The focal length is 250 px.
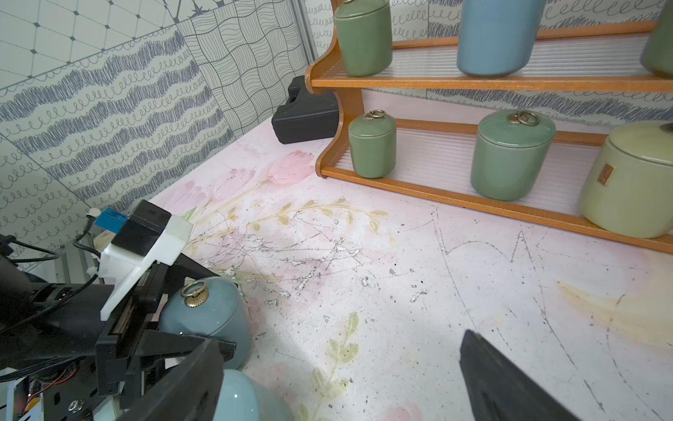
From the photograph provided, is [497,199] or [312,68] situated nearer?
[497,199]

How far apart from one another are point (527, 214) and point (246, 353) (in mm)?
373

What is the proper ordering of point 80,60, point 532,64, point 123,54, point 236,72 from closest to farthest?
point 532,64, point 80,60, point 123,54, point 236,72

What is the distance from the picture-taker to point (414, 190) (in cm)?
38.0

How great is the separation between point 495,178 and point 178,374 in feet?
1.19

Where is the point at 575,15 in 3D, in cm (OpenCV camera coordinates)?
(36.9, -28.0, 37.7)

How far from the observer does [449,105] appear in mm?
554

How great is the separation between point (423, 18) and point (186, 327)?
0.65 metres

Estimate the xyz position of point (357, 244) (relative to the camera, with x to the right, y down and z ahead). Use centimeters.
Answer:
(3.1, 4.6, 36.9)

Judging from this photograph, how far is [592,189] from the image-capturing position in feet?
0.89

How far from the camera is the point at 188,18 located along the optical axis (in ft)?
1.81

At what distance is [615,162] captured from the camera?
0.24 metres

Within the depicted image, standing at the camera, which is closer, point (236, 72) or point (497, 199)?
point (497, 199)

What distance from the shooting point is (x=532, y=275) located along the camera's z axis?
11.18 inches

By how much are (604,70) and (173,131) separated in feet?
2.48

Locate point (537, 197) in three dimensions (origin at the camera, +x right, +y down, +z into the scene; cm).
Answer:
(27.0, -1.6, 33.3)

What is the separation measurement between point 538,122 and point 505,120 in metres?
0.03

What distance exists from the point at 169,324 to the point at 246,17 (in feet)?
2.26

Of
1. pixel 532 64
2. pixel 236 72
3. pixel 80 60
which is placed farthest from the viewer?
pixel 236 72

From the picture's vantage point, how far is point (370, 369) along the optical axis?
26.2 cm

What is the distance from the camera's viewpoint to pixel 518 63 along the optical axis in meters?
0.26

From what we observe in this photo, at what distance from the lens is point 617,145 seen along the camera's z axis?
0.790 feet

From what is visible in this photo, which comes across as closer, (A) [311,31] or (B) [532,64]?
(B) [532,64]
